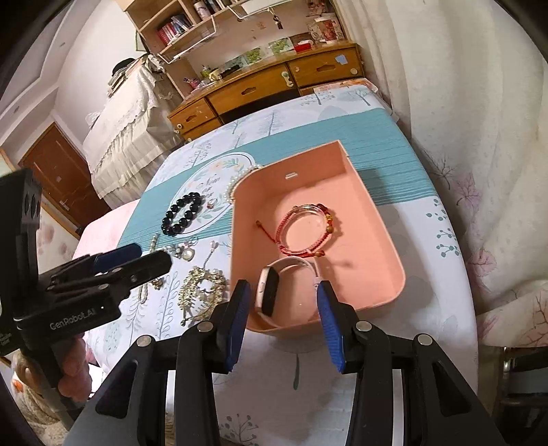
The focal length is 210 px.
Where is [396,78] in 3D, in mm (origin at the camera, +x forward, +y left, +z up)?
(395, -312, 435)

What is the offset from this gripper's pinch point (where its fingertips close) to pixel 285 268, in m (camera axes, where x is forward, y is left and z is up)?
(0.076, -0.001, 0.004)

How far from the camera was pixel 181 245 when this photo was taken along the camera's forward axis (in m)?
0.304

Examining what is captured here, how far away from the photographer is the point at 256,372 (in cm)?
16.0

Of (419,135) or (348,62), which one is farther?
(348,62)

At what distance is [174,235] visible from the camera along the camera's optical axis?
328 millimetres

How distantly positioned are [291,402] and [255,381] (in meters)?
0.039

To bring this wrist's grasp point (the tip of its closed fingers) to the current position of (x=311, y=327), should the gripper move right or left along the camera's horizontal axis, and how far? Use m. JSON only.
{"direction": "right", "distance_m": 0.019}

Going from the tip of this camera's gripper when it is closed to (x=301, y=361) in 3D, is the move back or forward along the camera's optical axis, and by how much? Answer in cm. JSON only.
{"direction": "forward", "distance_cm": 2.4}

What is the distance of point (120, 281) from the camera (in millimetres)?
106

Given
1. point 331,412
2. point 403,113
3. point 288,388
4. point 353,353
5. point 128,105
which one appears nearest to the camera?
point 353,353

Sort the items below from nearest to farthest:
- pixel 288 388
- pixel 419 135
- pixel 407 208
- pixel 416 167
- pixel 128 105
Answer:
pixel 288 388, pixel 407 208, pixel 416 167, pixel 419 135, pixel 128 105

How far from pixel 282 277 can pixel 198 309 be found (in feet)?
0.369

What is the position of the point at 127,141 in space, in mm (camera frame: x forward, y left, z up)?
(1183, 1231, 742)

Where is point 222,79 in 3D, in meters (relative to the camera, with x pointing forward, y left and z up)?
(1.108, 0.425, 1.081)

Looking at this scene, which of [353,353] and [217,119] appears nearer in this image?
[353,353]

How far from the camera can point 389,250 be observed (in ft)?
0.469

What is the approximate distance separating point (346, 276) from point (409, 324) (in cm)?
7.3

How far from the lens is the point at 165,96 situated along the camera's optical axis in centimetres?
110.0

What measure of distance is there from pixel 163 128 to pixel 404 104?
145.6 centimetres

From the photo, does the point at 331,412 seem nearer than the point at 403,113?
Yes

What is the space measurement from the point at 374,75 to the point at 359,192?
35.42 inches

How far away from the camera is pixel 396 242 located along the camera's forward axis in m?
0.178

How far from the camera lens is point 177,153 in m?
0.610

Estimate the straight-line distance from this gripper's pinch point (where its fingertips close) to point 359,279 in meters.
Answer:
0.079

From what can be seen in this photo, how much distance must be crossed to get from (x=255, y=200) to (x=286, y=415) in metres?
0.235

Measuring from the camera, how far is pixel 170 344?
0.068 m
